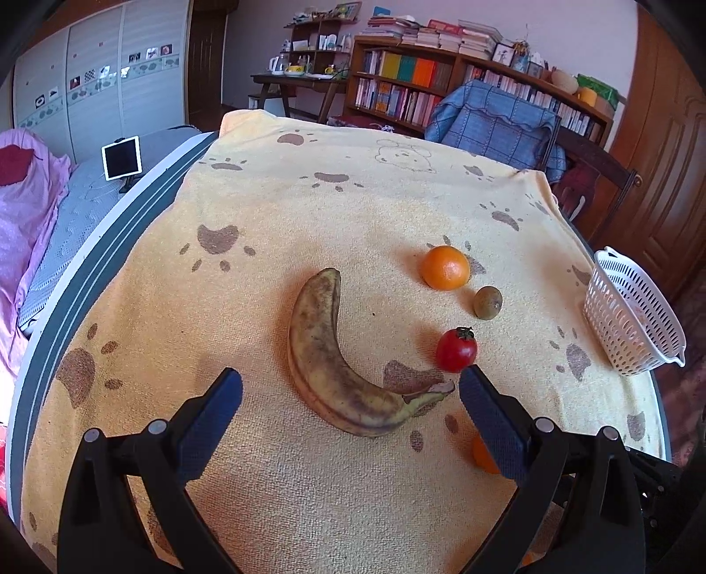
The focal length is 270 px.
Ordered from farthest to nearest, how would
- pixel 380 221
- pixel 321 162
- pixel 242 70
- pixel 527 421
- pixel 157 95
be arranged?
pixel 242 70 > pixel 157 95 > pixel 321 162 > pixel 380 221 > pixel 527 421

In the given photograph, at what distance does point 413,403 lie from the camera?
14.5 cm

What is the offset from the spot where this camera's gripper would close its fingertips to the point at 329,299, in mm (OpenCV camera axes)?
(-13, -30, 41)

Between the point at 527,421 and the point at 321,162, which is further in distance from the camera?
the point at 321,162

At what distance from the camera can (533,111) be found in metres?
0.72

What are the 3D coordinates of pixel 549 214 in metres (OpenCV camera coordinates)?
(0.372, -0.143, 0.397)

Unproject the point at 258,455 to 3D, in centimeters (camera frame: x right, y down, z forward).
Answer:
(-4.9, 8.8, 12.1)

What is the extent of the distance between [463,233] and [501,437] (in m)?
0.26

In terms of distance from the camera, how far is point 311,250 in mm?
228

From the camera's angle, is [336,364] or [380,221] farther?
[380,221]

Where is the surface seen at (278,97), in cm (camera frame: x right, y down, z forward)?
(-76.2, -203.7, 226.7)

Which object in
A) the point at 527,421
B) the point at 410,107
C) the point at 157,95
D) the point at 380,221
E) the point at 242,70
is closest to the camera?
the point at 527,421

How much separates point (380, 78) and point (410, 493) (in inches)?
76.03

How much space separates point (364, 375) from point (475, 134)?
1.23m

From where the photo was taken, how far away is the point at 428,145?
445mm

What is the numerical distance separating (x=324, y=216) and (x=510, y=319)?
0.658 feet

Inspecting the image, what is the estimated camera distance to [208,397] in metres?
0.08

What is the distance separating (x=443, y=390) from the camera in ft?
0.51

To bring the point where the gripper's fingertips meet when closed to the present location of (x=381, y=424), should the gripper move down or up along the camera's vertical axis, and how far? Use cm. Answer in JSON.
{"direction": "down", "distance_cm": 3.4}

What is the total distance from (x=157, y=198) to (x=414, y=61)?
1690 mm

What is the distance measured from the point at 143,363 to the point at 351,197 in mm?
249

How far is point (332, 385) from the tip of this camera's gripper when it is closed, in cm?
1.6

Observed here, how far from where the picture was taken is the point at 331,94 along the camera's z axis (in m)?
1.52

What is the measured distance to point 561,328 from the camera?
220mm

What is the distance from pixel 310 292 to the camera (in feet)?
0.56

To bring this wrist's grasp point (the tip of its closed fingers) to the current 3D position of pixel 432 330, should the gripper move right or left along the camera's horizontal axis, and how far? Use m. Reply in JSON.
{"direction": "right", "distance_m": 0.061}

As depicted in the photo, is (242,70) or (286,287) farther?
(242,70)
